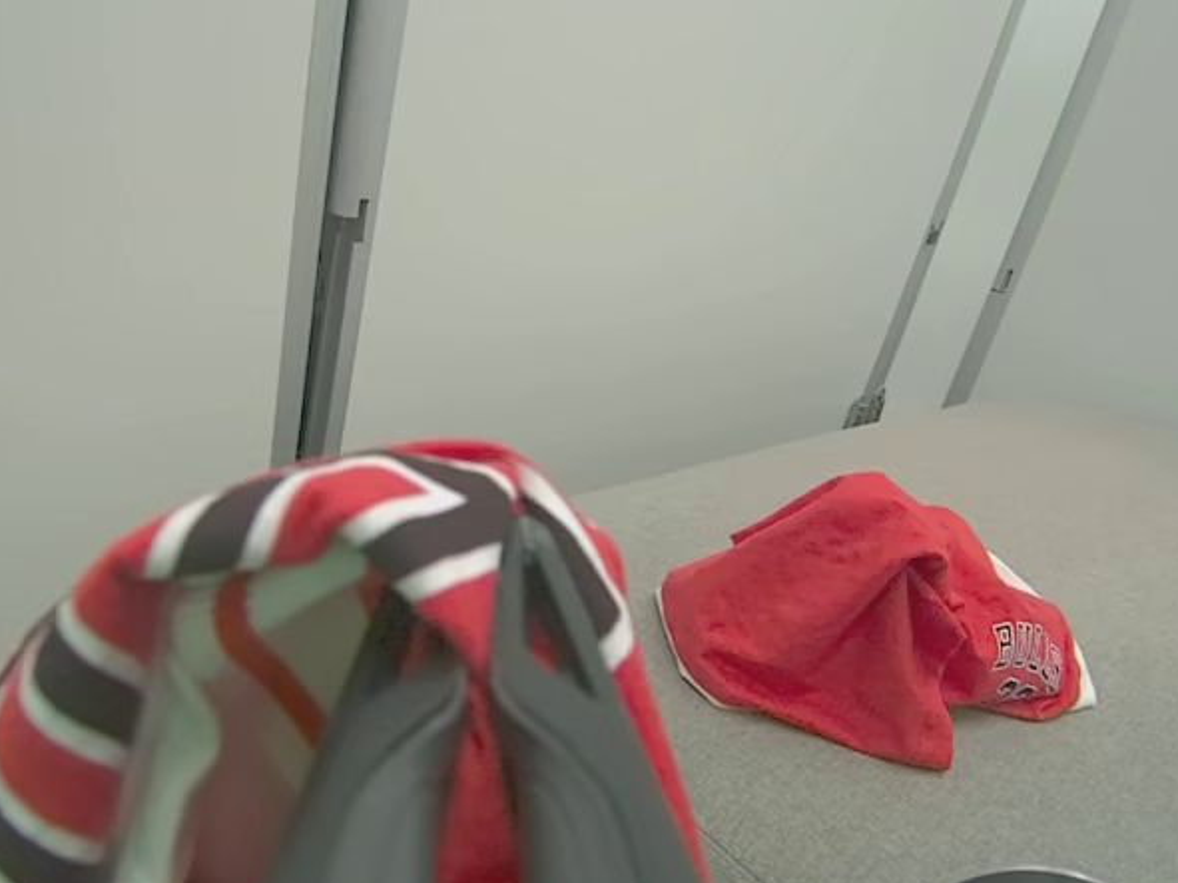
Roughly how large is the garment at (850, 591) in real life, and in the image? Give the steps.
Physical size ≈ 14.0 cm
Edge pixels: (805, 493), (930, 767)
Size in pixels = √((930 - 805)² + (767 - 493)²) = 301 px
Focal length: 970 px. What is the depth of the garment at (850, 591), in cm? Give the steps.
Depth = focal length × physical size / size in pixels = 970 × 14.0 / 301 = 45.1 cm
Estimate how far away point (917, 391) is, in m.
1.524
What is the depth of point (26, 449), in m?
0.644
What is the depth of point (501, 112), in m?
0.794
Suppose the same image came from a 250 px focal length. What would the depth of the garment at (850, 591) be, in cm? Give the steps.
Depth = focal length × physical size / size in pixels = 250 × 14.0 / 301 = 11.6 cm
